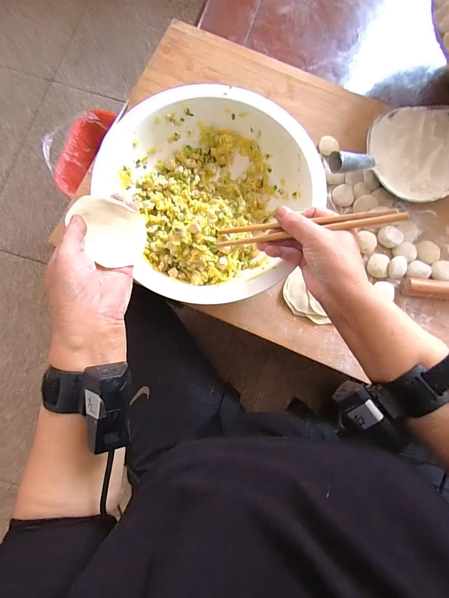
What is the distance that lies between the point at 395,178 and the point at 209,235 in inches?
12.36

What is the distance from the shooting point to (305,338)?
438 mm

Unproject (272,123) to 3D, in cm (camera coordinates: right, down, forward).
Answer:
(6.4, -23.3, 39.3)

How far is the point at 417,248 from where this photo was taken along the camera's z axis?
0.465 metres

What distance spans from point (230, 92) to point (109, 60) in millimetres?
978

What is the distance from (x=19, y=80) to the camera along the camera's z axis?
1.018m

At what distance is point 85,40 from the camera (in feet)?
3.498

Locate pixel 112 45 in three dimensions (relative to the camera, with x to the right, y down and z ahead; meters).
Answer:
(-0.406, -0.915, 1.073)

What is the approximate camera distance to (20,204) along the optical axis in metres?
0.961

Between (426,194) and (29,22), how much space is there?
1.421 meters

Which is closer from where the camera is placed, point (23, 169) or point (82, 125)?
point (82, 125)

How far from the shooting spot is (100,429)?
0.231 meters

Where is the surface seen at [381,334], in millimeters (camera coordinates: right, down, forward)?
(142, 32, 268)

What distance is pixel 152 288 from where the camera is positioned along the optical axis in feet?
1.133

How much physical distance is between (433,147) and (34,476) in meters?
0.667

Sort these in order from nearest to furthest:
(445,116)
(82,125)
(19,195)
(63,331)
(63,331), (445,116), (82,125), (19,195)

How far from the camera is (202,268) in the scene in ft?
1.257

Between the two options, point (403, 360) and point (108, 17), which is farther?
point (108, 17)

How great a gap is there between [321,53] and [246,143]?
0.960 ft

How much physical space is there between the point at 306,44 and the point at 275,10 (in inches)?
3.52

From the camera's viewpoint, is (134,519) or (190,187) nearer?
(134,519)

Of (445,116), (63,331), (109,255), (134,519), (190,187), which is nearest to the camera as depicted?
(134,519)

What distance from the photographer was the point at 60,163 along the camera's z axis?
67.1 centimetres
